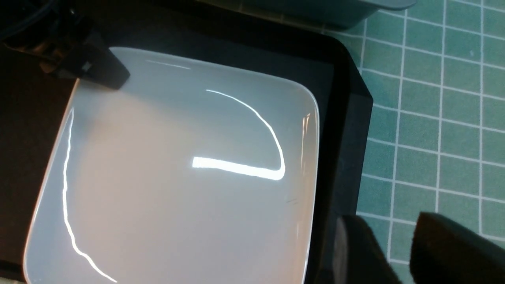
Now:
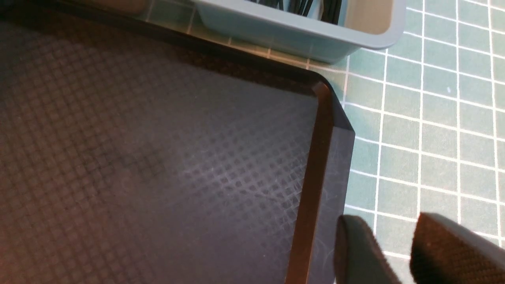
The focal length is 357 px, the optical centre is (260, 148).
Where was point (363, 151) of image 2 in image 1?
[381, 119]
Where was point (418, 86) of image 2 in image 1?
[439, 51]
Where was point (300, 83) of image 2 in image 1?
[314, 49]
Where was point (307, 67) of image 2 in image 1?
[322, 32]
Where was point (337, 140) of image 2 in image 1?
[354, 107]
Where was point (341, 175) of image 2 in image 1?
[358, 143]
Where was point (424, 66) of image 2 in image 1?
[446, 29]
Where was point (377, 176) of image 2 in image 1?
[395, 144]
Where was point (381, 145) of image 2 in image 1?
[400, 112]
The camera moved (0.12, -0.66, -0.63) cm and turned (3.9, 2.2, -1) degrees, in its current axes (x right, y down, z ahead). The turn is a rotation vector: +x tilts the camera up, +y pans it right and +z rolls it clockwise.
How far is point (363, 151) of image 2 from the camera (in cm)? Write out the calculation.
Same point in image 1: (381, 119)
Lens distortion: small
Without the rotation = (381, 119) rotated by (-3.9, -2.2, 1) degrees = (366, 146)
Parallax in y = 146 − 151 = -5 px, too small to triangulate
Depth by eye ≈ 40.3 cm
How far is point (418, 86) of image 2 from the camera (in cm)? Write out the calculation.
Same point in image 1: (439, 51)
Lens distortion: small
Without the rotation = (439, 51) rotated by (-3.9, -2.2, 1) degrees = (421, 81)
Parallax in y = 81 − 86 = -5 px, too small to triangulate
Depth by eye ≈ 44.0 cm
